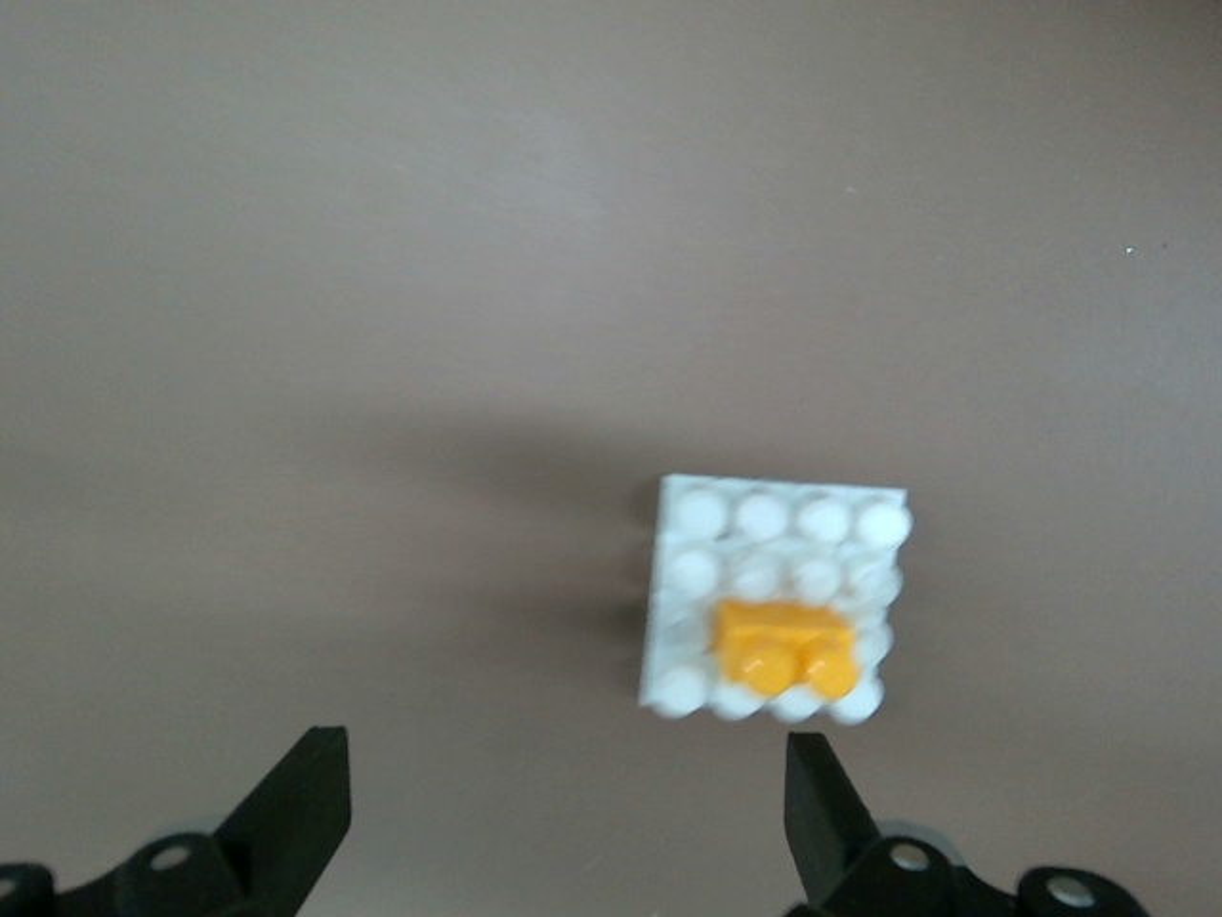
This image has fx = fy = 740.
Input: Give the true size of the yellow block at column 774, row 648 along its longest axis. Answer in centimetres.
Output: approximately 6.7 cm
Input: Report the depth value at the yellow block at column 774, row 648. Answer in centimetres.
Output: approximately 35.8 cm
